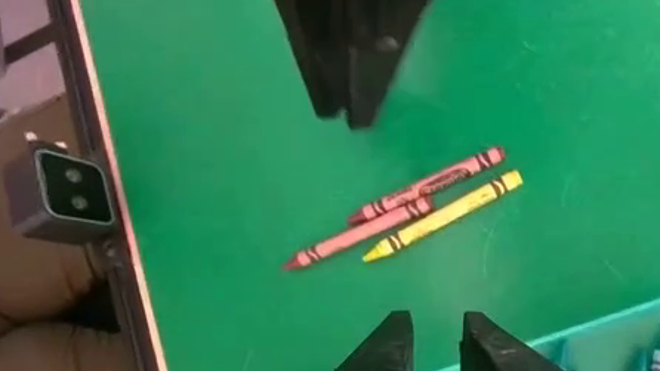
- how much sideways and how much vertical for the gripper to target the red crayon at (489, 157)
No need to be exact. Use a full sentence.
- Aiming the tool tip at the red crayon at (489, 157) without moving forward requires 0.04m to the right and 0.02m up.
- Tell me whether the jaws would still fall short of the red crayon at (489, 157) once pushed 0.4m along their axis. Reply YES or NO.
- NO
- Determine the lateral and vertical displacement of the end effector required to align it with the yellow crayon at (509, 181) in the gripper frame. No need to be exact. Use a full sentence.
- In the wrist camera view, aligning the jaws with the yellow crayon at (509, 181) takes a move of 0.05m to the right and 0.01m up.
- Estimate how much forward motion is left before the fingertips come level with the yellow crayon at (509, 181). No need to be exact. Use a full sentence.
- The along-axis distance from the fingertips to the yellow crayon at (509, 181) works out to 0.15m.
